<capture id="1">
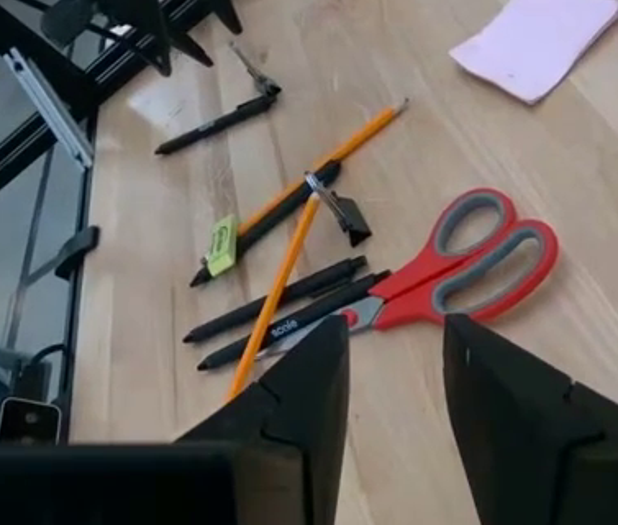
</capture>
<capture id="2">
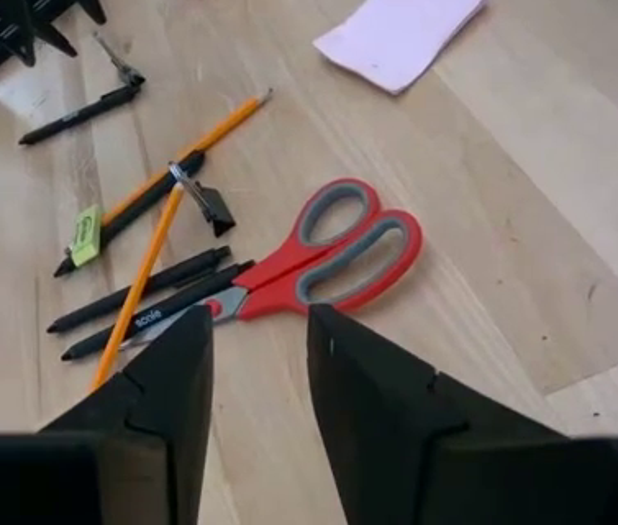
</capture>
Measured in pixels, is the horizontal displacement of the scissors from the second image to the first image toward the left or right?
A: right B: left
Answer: A
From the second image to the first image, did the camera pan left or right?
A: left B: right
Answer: A
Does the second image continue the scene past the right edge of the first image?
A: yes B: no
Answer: A
